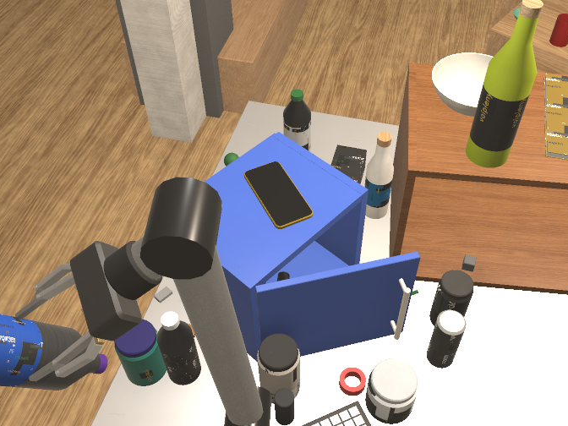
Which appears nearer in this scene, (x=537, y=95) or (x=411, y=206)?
(x=537, y=95)

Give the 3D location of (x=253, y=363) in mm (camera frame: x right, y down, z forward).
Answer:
(-58, 294, 1230)

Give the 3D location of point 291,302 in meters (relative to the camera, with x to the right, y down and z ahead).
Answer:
(0.013, 0.153, 1.081)

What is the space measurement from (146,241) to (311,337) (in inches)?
25.62

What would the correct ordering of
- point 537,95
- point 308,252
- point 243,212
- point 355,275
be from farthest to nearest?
point 308,252, point 537,95, point 243,212, point 355,275

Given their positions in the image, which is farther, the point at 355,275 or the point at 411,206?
the point at 411,206

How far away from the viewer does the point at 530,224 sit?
4.681 ft

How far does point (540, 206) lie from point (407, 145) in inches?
19.42

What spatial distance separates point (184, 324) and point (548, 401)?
691 millimetres

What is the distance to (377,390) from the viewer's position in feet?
3.560

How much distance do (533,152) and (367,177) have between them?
1.232ft

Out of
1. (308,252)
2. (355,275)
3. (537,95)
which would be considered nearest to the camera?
(355,275)

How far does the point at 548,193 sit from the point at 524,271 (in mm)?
254

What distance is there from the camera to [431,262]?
4.468 feet

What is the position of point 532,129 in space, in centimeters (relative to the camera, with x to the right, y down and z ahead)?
(46.8, -15.7, 117.1)

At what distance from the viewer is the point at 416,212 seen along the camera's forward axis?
1457mm

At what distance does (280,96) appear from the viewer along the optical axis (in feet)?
9.036

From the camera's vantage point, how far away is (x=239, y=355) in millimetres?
809

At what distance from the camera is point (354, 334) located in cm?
122.1

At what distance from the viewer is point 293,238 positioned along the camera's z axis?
3.630 feet

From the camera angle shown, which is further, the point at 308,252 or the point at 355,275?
the point at 308,252

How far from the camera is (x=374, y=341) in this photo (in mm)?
1256

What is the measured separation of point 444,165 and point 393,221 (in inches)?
10.55
